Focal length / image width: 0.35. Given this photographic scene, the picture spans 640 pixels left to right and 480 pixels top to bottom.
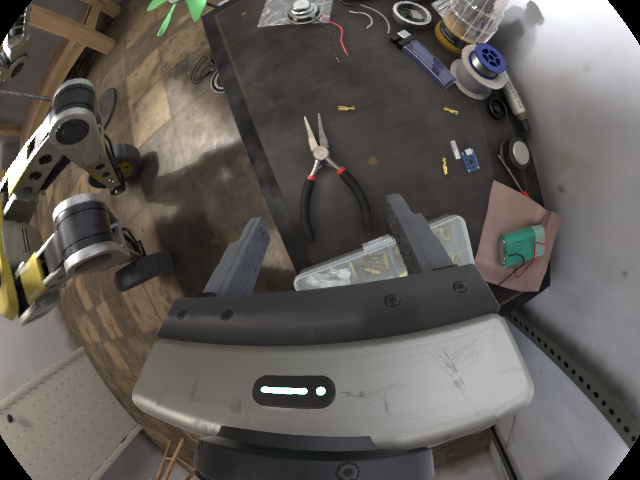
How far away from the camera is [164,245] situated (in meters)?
0.623

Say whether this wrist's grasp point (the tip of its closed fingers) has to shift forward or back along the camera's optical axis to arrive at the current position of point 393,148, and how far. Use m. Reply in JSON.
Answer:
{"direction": "forward", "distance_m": 0.043}

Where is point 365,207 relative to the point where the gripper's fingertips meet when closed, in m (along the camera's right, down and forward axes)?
(0.038, -0.014, 0.047)

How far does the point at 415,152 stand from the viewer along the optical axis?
19.3 centimetres

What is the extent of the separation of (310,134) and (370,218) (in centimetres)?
9.6

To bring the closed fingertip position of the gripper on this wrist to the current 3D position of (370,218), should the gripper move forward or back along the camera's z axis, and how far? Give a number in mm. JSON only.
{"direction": "forward", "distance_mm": 49}

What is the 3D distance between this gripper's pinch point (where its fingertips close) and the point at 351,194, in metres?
0.068

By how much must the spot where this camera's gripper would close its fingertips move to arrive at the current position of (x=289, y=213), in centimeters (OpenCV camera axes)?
(-3.3, -1.1, 6.6)

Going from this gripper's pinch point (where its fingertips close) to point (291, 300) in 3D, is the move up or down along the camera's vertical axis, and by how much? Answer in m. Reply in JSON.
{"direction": "down", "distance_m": 0.033}

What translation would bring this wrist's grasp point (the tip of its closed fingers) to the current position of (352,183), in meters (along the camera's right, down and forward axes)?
(0.026, -0.036, 0.044)

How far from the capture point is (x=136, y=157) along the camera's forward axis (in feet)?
1.670

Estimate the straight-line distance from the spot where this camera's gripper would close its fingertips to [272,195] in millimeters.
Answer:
87

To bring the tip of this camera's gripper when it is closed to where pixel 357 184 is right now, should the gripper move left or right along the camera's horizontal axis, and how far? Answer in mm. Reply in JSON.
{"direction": "right", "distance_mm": 30}

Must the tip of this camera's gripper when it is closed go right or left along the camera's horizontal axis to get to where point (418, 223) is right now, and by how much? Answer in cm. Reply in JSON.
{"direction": "right", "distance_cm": 4.6}

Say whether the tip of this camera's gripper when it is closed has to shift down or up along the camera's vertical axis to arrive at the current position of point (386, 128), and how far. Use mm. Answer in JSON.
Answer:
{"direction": "up", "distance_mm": 92}

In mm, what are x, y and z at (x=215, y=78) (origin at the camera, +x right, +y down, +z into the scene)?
(-293, -452, 471)

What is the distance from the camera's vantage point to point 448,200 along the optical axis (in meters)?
0.196

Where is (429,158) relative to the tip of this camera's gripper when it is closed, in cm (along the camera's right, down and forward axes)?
(10.3, -6.4, 4.0)
